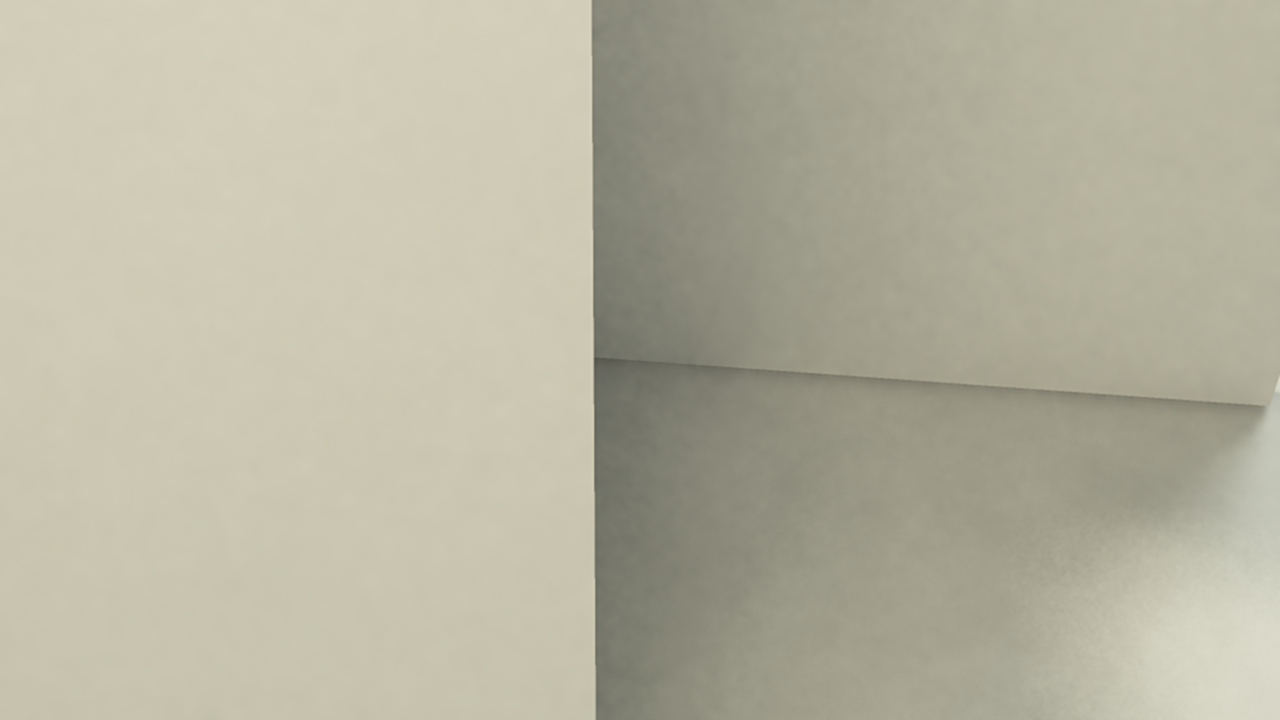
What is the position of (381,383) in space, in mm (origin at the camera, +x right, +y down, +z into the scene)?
(-67, 6, 591)

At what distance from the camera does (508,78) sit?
0.520 m

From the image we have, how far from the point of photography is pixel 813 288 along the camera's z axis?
102.4cm

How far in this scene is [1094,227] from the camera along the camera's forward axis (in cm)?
98.2

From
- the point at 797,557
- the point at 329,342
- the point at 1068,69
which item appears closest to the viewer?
the point at 329,342

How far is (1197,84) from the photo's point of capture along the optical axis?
3.023ft

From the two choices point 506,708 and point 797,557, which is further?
point 797,557

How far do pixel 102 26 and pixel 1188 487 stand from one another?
0.648 m

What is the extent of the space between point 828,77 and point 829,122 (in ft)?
0.079

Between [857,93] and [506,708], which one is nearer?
[506,708]

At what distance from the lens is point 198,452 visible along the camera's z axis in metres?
0.608

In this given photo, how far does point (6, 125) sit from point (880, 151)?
505mm

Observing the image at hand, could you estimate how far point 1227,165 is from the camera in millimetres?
951

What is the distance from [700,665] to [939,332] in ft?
0.651

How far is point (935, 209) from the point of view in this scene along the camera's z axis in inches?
38.70

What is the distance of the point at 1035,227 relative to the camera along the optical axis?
3.233 ft

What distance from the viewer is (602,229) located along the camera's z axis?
3.311 feet

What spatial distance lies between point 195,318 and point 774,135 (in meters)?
0.433

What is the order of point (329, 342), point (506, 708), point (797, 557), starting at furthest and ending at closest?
point (797, 557) → point (506, 708) → point (329, 342)

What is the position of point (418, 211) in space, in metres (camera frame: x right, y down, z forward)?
(-0.053, -0.036, 0.548)

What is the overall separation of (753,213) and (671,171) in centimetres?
4.2

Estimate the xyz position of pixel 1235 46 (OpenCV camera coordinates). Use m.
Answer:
(0.237, -0.125, 0.906)

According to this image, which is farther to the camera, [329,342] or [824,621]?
[824,621]
